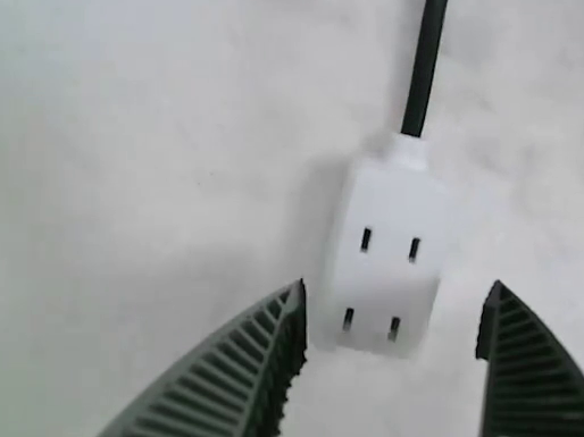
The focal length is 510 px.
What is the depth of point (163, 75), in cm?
13.6
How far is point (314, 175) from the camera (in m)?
0.14
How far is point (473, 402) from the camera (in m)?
0.17
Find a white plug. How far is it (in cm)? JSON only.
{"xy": [390, 242], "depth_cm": 13.5}
